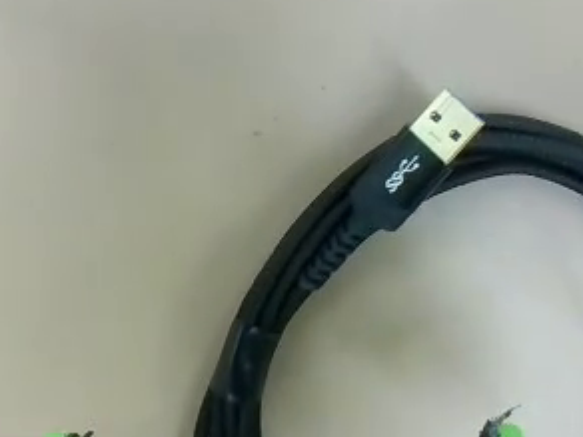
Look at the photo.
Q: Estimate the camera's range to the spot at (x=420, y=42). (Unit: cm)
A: 18.3 cm
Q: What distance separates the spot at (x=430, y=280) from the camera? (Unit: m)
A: 0.189 m
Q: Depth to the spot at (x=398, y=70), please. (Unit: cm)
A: 18.4 cm
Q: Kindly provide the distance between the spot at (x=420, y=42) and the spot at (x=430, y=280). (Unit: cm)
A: 6.3 cm
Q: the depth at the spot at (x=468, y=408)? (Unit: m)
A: 0.193 m
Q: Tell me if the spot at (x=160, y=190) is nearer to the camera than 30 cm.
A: yes
